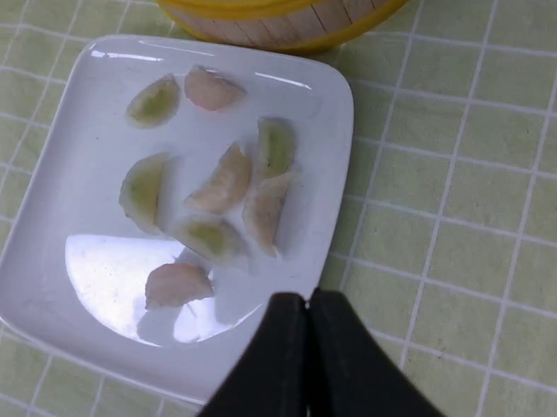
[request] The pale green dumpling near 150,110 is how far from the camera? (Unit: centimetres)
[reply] 47.4
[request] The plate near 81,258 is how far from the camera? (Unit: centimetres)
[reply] 46.6
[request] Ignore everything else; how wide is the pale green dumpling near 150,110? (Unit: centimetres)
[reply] 2.9
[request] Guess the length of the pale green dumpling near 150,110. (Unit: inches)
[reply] 1.7
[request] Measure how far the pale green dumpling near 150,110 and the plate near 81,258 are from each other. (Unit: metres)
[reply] 0.119
